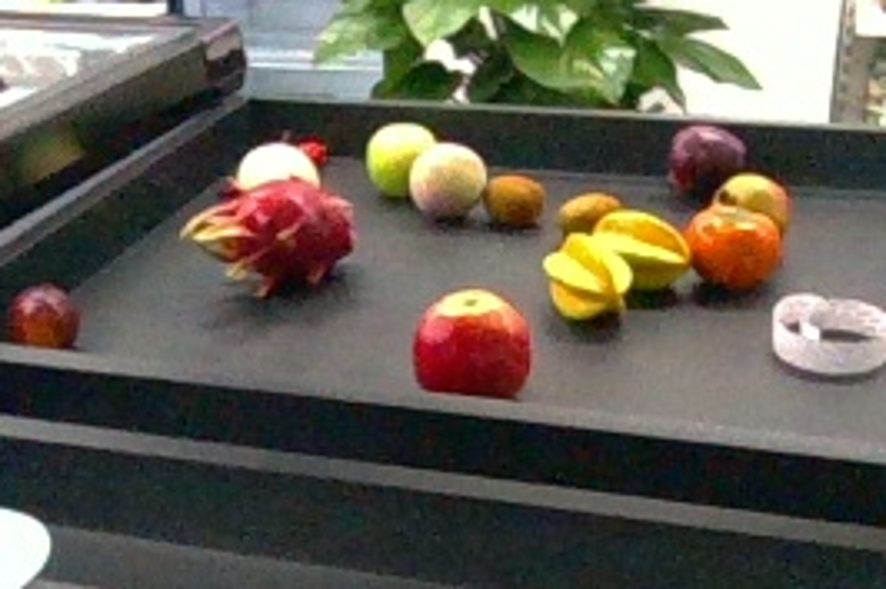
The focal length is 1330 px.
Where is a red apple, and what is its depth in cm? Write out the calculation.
Position in the image: (474, 334)
Edges: (414, 344), (531, 344)
Size in pixels = 531 - 414 = 117 px
Actual size ≈ 9.0 cm
Depth = focal length * actual size / size in pixels = 1330 * 9.0 / 117 = 102.3 cm
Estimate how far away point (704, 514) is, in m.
0.784
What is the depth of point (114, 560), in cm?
86.5
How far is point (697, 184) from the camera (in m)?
1.423
